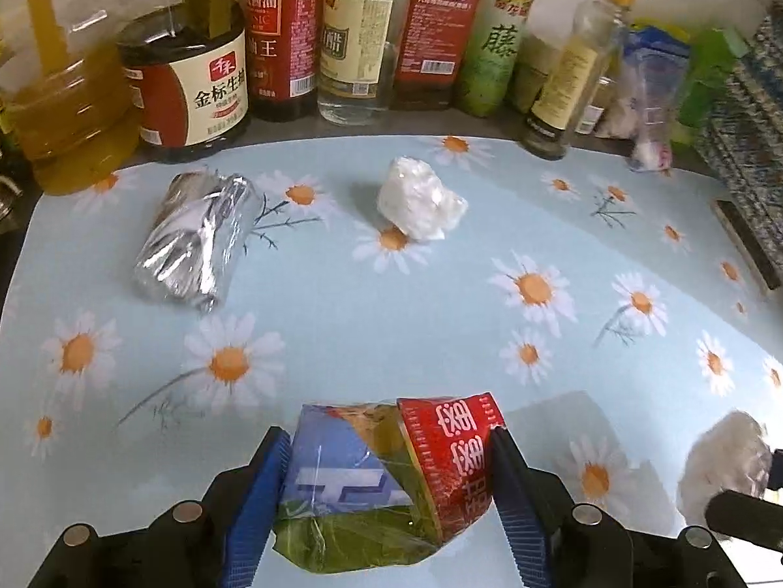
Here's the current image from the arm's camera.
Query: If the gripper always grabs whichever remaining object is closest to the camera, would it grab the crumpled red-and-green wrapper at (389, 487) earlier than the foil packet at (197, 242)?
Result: yes
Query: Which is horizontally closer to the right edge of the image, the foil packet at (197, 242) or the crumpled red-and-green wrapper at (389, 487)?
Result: the crumpled red-and-green wrapper
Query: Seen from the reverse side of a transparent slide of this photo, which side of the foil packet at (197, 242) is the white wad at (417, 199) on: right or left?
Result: left
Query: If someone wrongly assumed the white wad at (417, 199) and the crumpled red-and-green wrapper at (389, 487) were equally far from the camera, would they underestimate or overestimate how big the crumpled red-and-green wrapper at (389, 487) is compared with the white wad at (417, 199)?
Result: overestimate
